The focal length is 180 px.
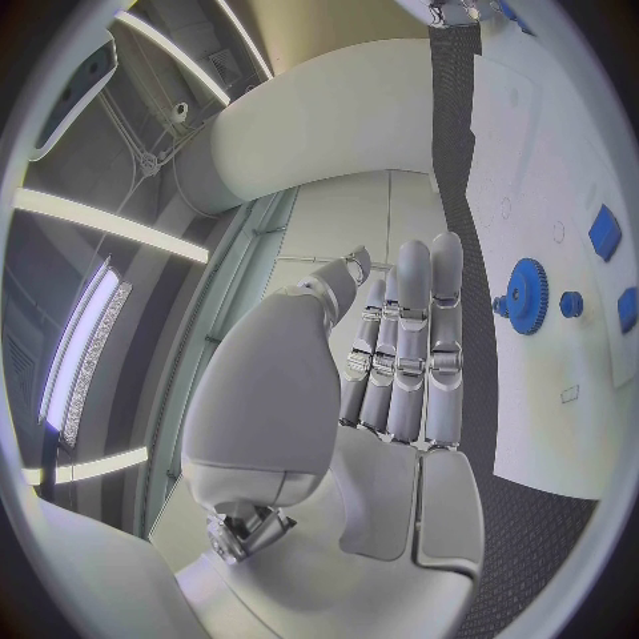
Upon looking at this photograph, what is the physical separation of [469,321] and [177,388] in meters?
2.235

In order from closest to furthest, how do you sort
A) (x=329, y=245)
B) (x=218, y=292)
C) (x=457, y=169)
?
(x=457, y=169), (x=329, y=245), (x=218, y=292)

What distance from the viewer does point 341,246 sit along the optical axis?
1.259 meters

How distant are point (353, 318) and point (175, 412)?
1987 millimetres

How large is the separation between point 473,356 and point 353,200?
54.22 inches

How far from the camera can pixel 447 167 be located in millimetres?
325

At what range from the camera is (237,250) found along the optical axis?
6.074 ft

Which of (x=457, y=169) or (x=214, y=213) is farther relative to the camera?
(x=214, y=213)

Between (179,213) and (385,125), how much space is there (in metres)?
1.918

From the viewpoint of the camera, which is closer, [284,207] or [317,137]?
[317,137]

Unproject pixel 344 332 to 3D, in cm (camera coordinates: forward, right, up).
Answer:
(107.8, 12.9, -5.2)

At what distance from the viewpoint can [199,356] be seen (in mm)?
1671

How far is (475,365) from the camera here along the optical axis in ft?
0.777

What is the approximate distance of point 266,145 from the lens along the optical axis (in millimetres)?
1035

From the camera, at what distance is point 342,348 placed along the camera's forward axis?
1.056 m

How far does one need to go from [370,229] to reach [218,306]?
165.0cm

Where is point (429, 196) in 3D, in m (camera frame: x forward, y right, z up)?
(1.130, 0.826, 0.775)

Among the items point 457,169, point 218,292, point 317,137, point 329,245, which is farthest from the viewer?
point 218,292

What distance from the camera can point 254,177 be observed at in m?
1.261

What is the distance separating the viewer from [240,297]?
1796mm

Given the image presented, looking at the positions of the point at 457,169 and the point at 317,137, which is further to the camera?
the point at 317,137

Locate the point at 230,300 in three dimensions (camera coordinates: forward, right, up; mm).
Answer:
(1829, -1004, 186)

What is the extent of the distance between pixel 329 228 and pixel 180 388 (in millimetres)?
1944
